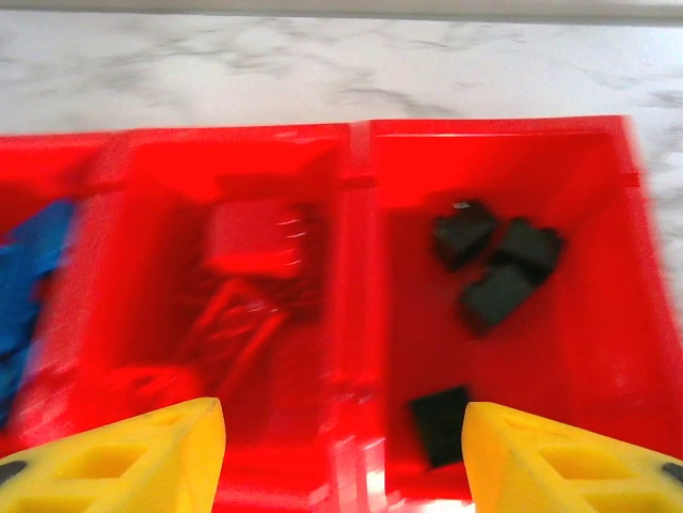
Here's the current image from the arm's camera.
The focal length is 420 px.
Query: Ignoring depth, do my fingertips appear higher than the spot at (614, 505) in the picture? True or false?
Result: true
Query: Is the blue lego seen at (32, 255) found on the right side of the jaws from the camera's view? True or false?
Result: false
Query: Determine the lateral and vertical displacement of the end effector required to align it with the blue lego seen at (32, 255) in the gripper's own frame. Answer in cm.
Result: 17.2cm to the left; 2.1cm down
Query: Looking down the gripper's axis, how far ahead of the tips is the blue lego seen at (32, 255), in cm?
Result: 13.7cm
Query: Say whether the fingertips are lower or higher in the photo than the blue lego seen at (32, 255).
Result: lower
